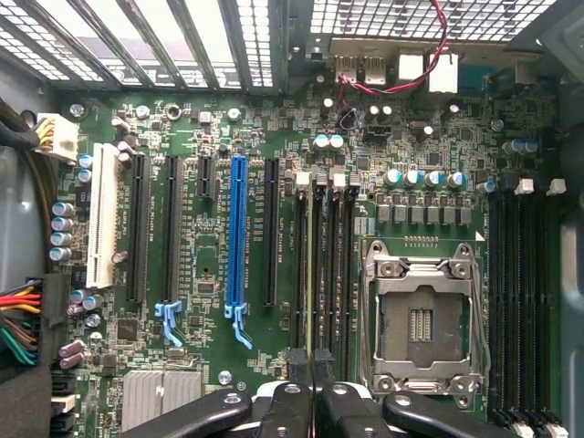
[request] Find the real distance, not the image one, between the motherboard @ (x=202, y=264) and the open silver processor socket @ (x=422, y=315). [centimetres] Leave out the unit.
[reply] 14.3
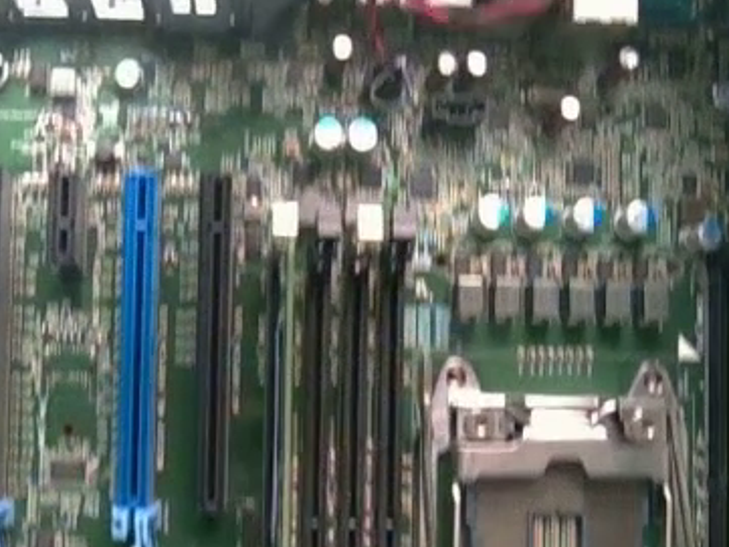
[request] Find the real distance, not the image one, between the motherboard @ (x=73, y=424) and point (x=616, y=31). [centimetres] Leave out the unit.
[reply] 18.0
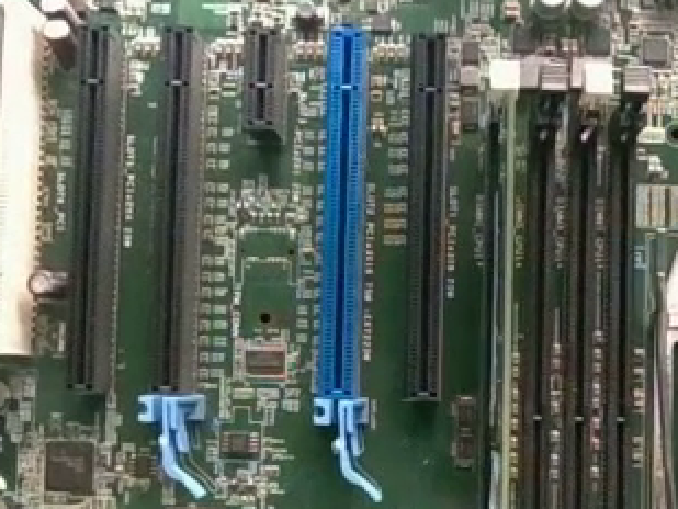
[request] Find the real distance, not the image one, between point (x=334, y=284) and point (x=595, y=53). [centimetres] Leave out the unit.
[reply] 9.0
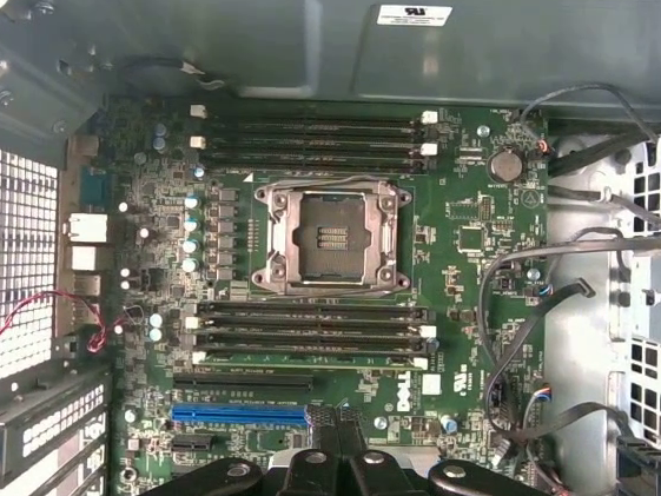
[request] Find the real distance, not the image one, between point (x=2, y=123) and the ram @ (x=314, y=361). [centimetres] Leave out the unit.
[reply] 21.8
